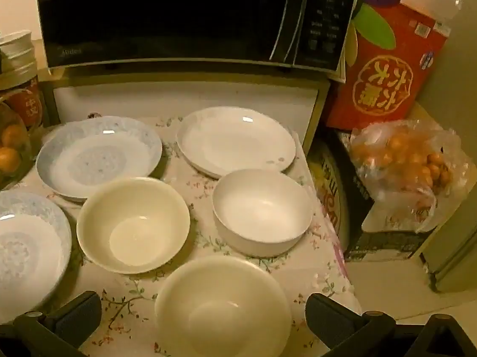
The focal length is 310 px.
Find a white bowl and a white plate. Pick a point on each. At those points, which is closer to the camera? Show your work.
White bowl: at (262, 211), depth ≈ 37.5 cm
White plate: at (237, 142), depth ≈ 46.6 cm
Comparison: 37.5 < 46.6
Answer: white bowl
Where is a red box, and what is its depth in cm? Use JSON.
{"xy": [387, 66], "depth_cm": 52.7}
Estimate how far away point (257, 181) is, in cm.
36.5
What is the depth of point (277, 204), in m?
0.37
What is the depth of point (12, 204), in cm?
34.3
